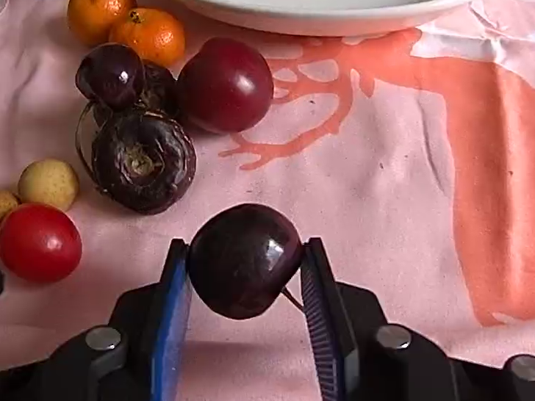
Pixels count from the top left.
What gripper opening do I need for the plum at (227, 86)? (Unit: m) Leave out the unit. 0.039
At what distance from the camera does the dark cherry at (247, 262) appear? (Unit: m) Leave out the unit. 0.108
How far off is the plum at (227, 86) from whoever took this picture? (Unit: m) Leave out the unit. 0.174
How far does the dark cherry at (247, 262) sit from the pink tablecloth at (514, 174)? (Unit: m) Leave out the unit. 0.124
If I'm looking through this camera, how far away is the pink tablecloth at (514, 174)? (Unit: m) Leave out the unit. 0.163
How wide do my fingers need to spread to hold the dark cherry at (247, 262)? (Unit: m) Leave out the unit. 0.031
